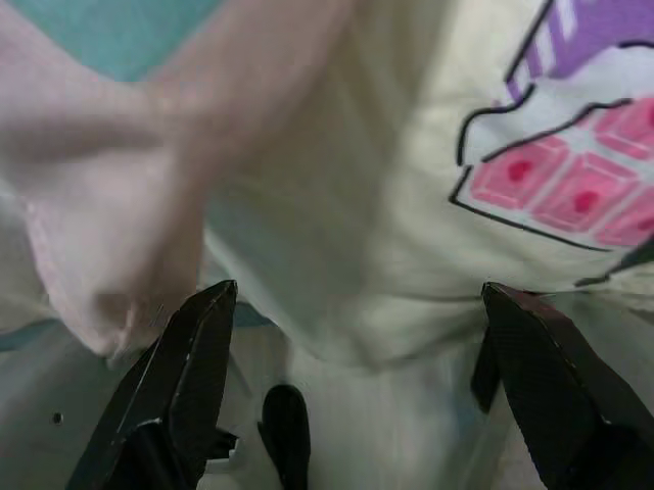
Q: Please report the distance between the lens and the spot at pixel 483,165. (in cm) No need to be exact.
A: ~17 cm.
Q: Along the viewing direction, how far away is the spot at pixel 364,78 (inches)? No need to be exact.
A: ~6 in.
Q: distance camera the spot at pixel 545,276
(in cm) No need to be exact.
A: ~21 cm.
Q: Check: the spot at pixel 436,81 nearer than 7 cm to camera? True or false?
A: False.
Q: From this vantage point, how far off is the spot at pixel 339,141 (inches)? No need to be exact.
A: ~7 in.
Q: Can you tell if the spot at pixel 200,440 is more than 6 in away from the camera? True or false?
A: False.
